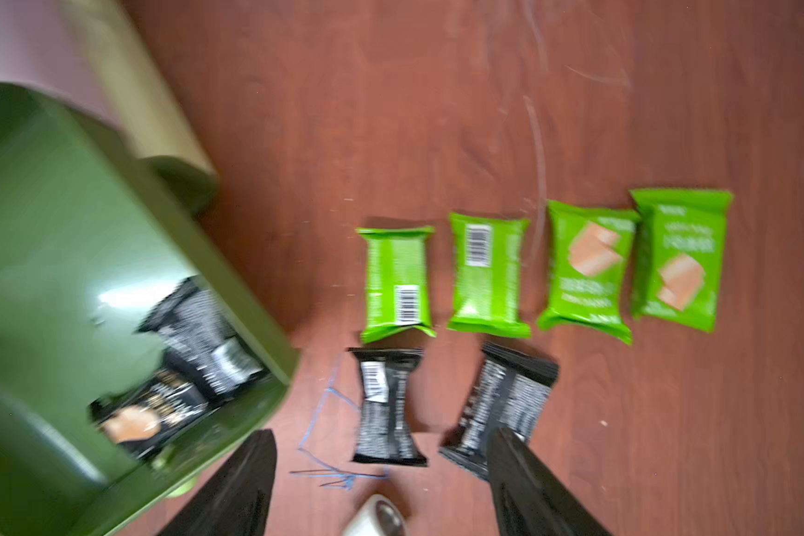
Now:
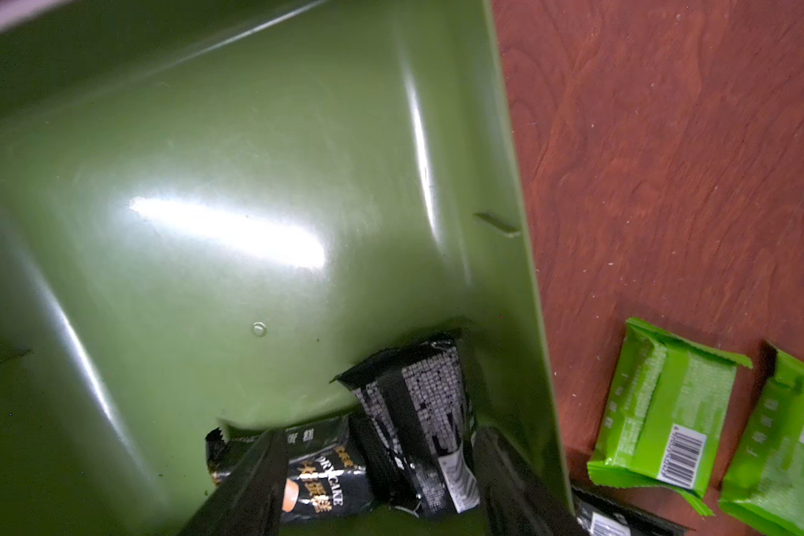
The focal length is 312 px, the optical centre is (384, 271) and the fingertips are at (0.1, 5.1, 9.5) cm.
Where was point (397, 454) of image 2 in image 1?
[195, 363]
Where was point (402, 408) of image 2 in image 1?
[184, 331]
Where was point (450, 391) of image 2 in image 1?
[211, 309]
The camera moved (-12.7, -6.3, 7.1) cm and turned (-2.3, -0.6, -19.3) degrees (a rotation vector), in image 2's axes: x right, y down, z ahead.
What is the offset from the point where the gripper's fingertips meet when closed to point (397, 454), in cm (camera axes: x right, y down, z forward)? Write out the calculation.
Same point in image 1: (195, 363)
Lens distortion: small
Corrected for the turn = (195, 363) rotated by (2.3, 0.6, 19.3) degrees = (183, 283)
Shift in x = 183 - 397 = -214 px
Pixels from centre = 183 - 384 = -201 px
Depth = (focal length * move right - pixels from centre * move ahead) / shift = (312 * (-12.7) - (-201) * 7.1) / (-214) = (-3962.4 - (-1427.1)) / (-214) = -2535.3 / (-214) = 11.8 cm
Right of the camera ≈ 0.5 cm
Down from the camera ≈ 6.5 cm
From the fingertips = (right, down, depth) - fingertips = (0.5, 6.5, 11.8) - (0.1, 5.1, 9.5) = (0.4, 1.4, 2.3) cm
Between the fingers? no
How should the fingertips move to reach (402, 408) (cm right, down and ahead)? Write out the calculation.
Same point in image 1: (184, 331)
Lens distortion: small
Corrected for the turn = (184, 331) rotated by (2.3, 0.6, 19.3) degrees = (183, 250)
Shift in x = 183 - 402 = -219 px
Pixels from centre = 183 - 384 = -201 px
Depth = (focal length * move right - pixels from centre * move ahead) / shift = (312 * (-12.7) - (-201) * 7.1) / (-219) = (-3962.4 - (-1427.1)) / (-219) = -2535.3 / (-219) = 11.6 cm
Right of the camera ≈ 0.7 cm
Down from the camera ≈ 4.8 cm
From the fingertips = (right, down, depth) - fingertips = (0.7, 4.8, 11.6) - (0.1, 5.1, 9.5) = (0.6, -0.3, 2.1) cm
Between the fingers? no
